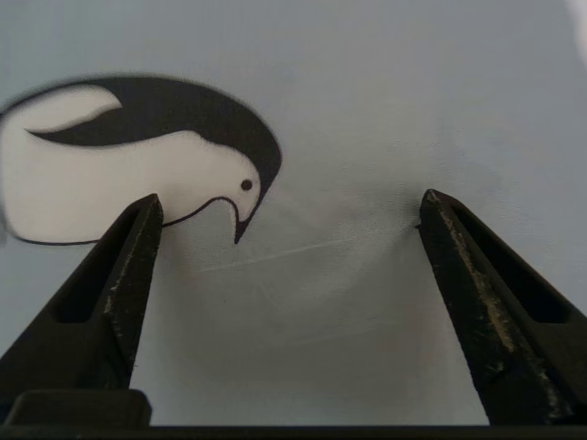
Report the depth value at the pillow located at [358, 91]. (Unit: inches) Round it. 6 in
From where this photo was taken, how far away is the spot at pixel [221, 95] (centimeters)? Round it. 15 cm
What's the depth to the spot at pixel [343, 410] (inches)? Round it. 5 in
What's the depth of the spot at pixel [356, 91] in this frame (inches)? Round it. 6 in
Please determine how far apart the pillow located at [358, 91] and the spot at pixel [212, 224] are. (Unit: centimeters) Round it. 7 cm
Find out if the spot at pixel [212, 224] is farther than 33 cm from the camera No
